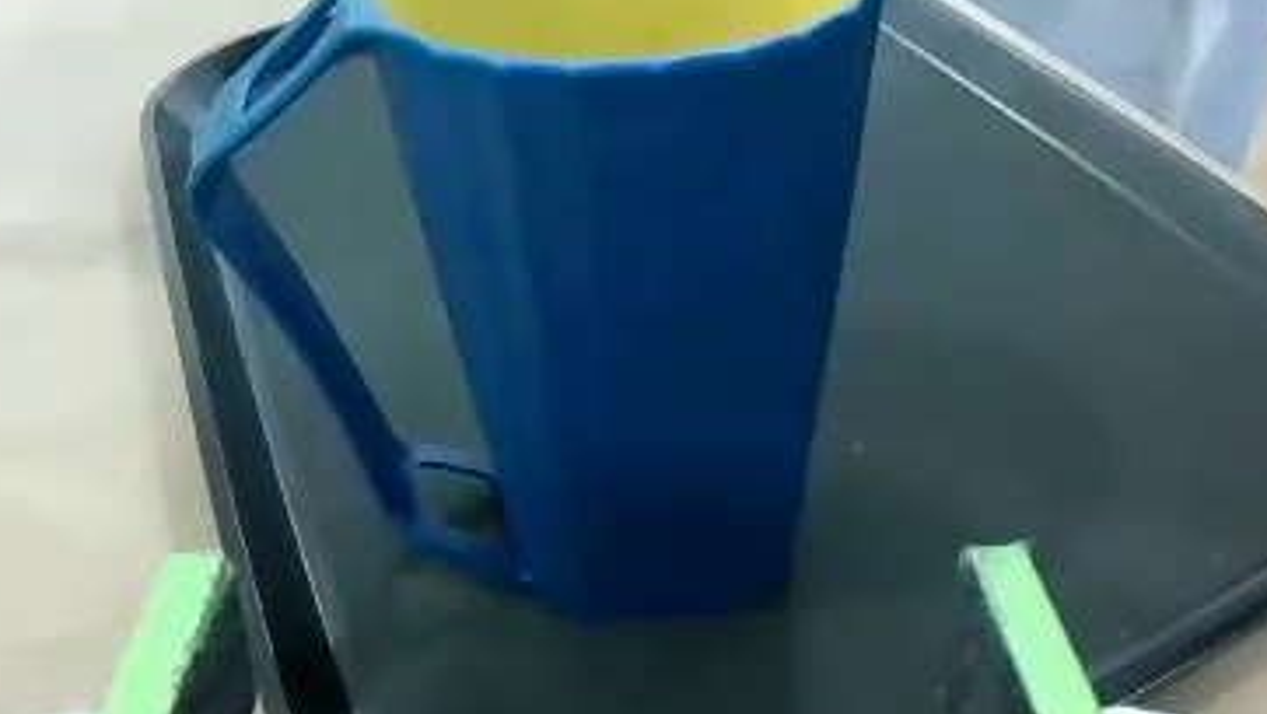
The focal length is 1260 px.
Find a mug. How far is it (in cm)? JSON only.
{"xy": [617, 260], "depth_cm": 17.1}
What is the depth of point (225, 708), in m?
0.118
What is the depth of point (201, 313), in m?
0.297
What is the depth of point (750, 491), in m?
0.209
